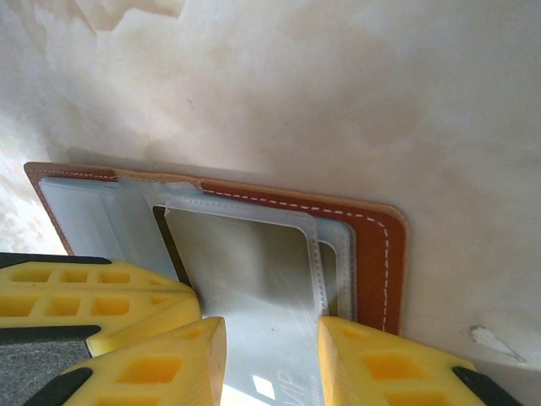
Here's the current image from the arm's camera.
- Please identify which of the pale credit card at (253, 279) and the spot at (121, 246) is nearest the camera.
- The pale credit card at (253, 279)
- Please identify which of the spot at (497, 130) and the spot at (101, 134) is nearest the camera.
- The spot at (497, 130)
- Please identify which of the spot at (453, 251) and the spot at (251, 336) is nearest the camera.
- The spot at (453, 251)
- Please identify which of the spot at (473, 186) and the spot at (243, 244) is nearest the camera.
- The spot at (473, 186)
